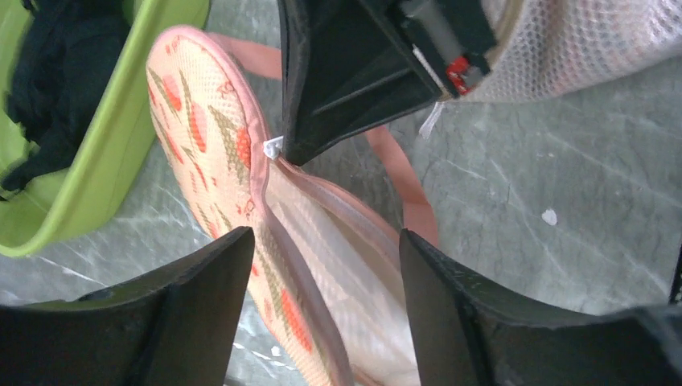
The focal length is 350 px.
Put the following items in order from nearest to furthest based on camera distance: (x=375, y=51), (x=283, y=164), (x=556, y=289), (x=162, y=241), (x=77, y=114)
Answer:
(x=375, y=51), (x=283, y=164), (x=556, y=289), (x=77, y=114), (x=162, y=241)

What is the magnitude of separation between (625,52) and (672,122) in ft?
0.306

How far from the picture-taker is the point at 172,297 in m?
0.079

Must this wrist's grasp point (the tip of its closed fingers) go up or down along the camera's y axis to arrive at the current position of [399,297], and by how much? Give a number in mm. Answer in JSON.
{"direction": "down", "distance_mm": 35}

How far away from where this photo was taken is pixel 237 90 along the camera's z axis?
0.179m

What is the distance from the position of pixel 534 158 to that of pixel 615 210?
6.0 cm

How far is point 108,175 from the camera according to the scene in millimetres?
326

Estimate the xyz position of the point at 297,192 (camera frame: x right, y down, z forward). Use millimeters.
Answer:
(-21, -1, 174)

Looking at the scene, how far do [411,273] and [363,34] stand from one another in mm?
87

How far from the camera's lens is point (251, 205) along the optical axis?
16.5 centimetres

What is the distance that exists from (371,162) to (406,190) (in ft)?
0.123

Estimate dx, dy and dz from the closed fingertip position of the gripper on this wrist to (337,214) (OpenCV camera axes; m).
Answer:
(0.005, -0.008, 0.025)

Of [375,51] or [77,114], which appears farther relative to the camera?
[77,114]

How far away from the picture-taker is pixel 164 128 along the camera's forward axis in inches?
9.39

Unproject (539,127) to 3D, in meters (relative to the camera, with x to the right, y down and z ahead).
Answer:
(0.142, -0.048, 0.245)

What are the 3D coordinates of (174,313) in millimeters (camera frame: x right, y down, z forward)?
(-38, 27, 79)

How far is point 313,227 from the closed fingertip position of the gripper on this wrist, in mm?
27

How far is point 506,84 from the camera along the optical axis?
0.222 meters

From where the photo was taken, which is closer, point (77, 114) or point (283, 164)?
point (283, 164)

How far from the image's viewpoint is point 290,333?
0.160 metres

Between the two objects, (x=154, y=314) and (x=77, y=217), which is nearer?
(x=154, y=314)

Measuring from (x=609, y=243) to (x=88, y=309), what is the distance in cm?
27.6

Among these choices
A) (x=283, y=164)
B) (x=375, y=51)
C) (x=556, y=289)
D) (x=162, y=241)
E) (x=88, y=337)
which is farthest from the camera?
(x=162, y=241)

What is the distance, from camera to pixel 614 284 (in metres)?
0.223

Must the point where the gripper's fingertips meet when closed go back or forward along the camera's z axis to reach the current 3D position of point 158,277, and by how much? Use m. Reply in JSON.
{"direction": "back", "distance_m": 0.060}

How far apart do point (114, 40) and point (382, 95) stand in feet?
0.986

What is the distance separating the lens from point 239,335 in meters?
0.316
